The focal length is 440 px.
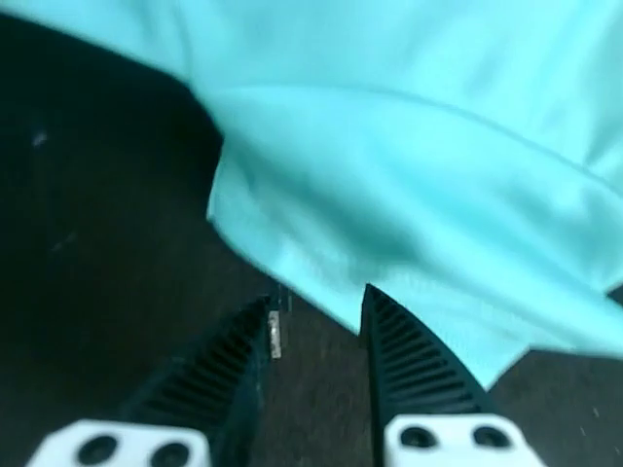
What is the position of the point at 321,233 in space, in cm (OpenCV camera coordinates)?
(0.0, 0.0, 14.1)

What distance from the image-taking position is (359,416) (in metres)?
0.17

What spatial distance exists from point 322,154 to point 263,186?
0.079ft

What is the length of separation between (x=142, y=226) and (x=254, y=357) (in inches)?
2.66

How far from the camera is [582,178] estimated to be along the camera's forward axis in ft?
0.45

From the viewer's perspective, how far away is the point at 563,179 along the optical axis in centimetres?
13.7

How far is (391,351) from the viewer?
0.10 m

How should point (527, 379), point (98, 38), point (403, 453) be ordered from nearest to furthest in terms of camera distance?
point (403, 453), point (98, 38), point (527, 379)

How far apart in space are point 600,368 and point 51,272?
19.7 cm

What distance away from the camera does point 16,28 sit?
0.12 metres

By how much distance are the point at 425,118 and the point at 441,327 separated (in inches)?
2.88

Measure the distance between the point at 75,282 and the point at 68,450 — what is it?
3.52 inches

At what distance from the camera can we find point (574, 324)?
0.13m

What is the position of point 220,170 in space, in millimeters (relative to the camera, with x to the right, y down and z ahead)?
(-32, -20, 137)

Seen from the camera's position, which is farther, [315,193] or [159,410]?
[315,193]

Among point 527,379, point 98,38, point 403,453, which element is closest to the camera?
point 403,453

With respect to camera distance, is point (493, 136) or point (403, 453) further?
point (493, 136)

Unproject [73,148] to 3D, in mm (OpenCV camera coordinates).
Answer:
(-76, -26, 134)

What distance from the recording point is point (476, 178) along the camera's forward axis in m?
0.14

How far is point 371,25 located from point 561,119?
0.214ft

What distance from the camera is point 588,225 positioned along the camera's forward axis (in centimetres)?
14.1

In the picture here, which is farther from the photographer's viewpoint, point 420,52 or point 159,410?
point 420,52

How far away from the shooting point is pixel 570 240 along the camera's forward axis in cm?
14.3
